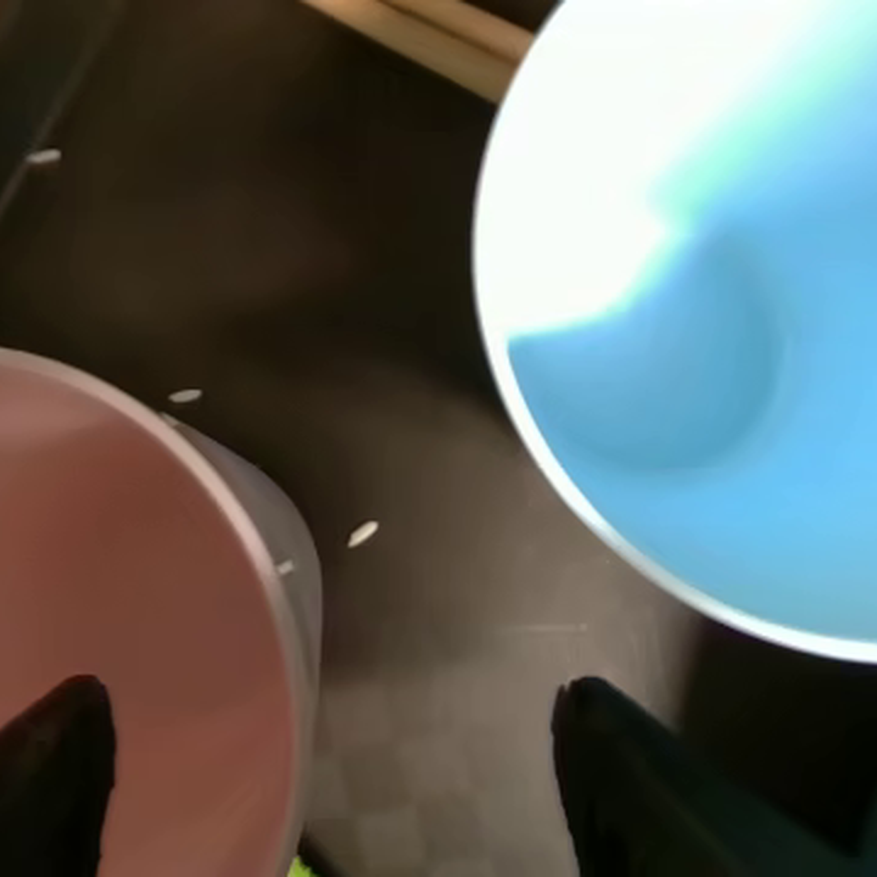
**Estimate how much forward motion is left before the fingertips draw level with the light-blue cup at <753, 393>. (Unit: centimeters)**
6.6 cm

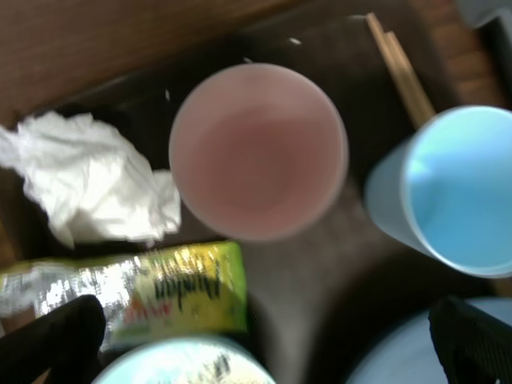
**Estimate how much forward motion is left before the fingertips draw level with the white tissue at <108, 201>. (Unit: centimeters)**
10.9 cm

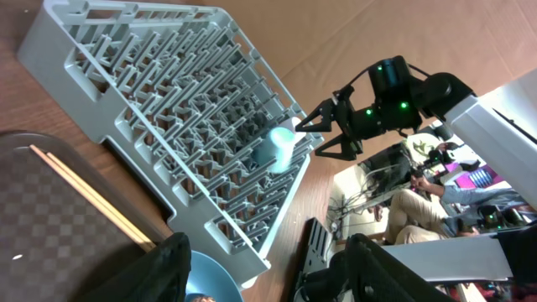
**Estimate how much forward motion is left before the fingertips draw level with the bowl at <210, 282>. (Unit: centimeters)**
19.6 cm

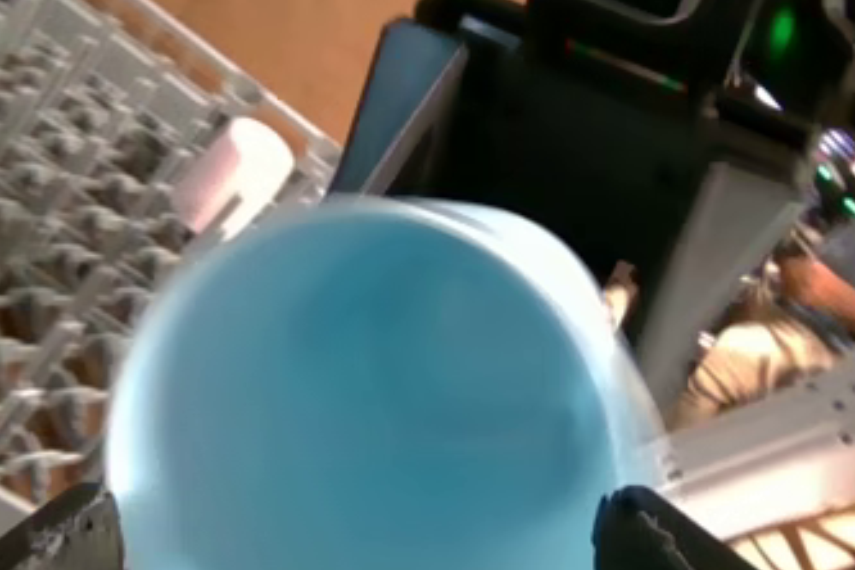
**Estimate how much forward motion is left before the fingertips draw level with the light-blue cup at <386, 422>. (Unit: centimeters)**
4.2 cm

